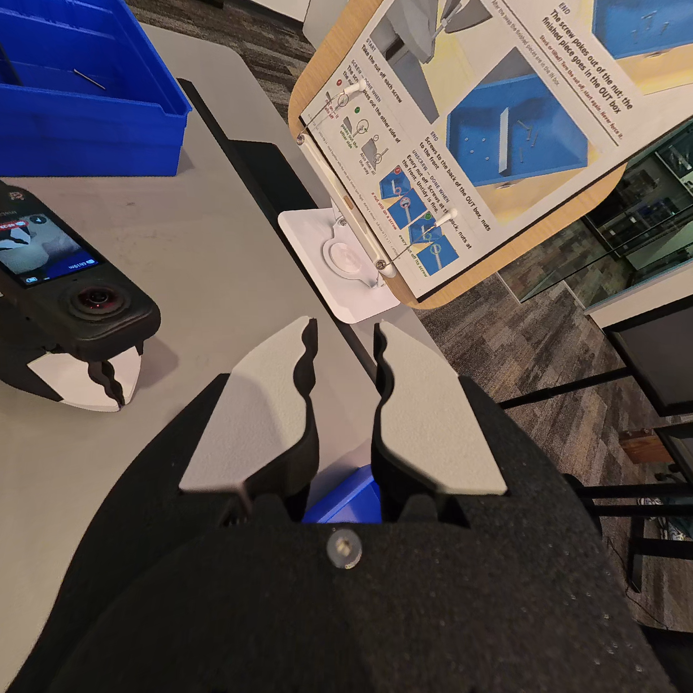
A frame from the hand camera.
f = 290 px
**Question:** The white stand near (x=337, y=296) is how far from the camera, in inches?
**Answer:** 18.5 inches

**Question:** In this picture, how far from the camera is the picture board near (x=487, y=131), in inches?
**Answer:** 11.0 inches

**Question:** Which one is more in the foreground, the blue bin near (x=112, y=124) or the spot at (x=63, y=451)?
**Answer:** The spot at (x=63, y=451)

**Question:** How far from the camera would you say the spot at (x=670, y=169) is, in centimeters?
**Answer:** 434.3 centimeters

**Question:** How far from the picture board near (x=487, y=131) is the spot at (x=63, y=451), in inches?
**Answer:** 18.9 inches

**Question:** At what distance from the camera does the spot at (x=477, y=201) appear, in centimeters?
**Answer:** 29.3 centimeters

